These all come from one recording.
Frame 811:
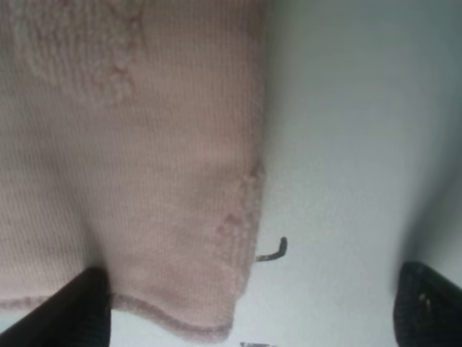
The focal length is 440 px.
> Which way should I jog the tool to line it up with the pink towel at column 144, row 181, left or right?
left
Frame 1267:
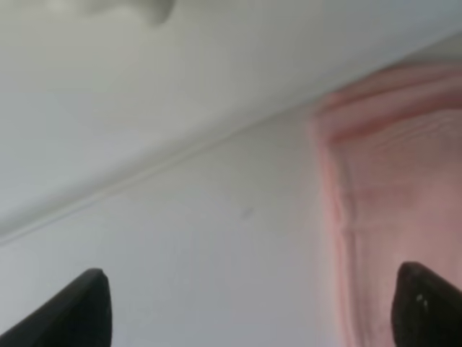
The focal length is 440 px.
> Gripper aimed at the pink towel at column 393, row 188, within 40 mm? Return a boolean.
false
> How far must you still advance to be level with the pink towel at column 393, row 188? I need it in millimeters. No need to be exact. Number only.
71
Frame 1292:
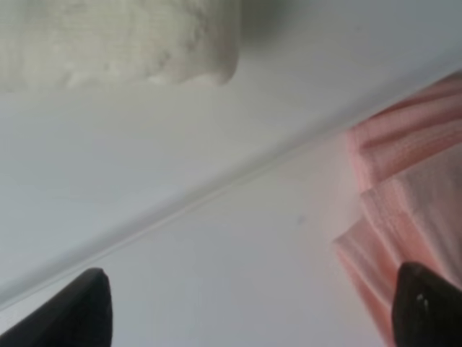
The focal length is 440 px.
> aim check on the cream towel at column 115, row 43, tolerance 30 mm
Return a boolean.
false
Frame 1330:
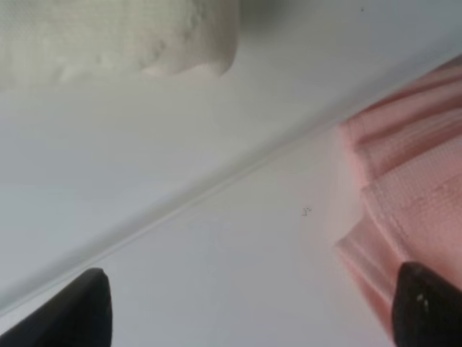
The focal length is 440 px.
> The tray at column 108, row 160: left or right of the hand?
left
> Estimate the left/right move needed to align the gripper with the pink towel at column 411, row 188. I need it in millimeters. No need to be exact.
80 to the right
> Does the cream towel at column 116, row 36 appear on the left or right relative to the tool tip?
left
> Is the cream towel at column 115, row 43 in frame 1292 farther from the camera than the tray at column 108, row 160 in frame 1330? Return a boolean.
false
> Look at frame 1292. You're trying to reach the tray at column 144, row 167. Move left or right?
left
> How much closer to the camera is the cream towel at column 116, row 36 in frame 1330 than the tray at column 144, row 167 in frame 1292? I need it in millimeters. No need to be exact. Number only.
90
